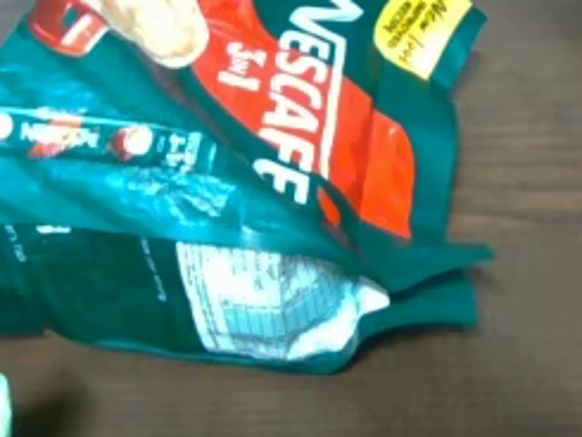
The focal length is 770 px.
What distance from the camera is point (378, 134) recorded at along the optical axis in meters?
0.320

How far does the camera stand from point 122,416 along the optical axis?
28.6 centimetres

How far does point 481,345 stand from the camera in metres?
0.274

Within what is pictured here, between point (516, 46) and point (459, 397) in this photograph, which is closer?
point (459, 397)

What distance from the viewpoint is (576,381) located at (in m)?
0.255

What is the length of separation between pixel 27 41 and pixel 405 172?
14.2cm

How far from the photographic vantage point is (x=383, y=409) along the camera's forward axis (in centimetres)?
26.5

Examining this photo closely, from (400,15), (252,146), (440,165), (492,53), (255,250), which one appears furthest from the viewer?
(492,53)

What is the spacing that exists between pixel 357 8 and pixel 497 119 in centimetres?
8.6

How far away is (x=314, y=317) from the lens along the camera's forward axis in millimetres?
260

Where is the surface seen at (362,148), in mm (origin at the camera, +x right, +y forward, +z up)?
(29, 310, 28)

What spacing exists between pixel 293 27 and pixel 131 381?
0.157 meters

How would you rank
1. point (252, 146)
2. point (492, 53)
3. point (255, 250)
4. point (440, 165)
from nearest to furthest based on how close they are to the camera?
point (255, 250)
point (252, 146)
point (440, 165)
point (492, 53)

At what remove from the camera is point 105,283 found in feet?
0.880

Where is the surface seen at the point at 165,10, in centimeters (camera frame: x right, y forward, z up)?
(-4.6, 30.3, 7.8)

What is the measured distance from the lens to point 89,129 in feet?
0.825

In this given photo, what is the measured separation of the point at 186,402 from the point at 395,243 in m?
0.094

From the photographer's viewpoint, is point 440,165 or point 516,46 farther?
point 516,46

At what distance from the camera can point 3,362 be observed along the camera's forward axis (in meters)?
0.317

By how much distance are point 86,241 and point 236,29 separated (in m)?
0.115

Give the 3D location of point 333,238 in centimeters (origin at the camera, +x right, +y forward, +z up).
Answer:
(1.4, 24.9, -0.7)

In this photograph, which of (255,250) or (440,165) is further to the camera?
(440,165)

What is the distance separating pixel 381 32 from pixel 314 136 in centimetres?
8.5
